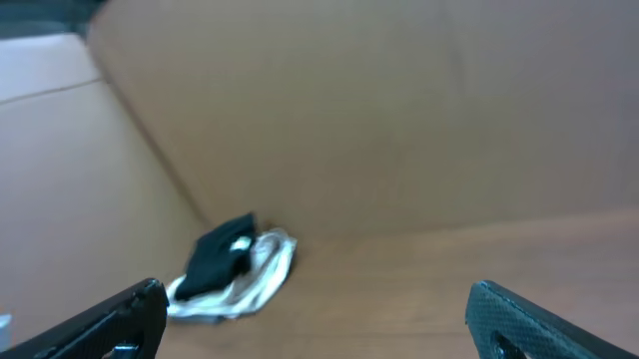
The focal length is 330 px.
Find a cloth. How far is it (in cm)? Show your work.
Location: (243, 298)
Opposite edges: (173, 317), (293, 254)
Size in the image = √((293 − 173)² + (317 − 254)²) = 136 px
True size ≈ 30.2 cm
Distance from the camera = focal length × true size / size in the image = 330 × 30.2 / 136 = 73.3 cm
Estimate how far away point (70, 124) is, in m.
0.862
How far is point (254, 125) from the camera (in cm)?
78.6
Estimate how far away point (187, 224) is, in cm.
107.2
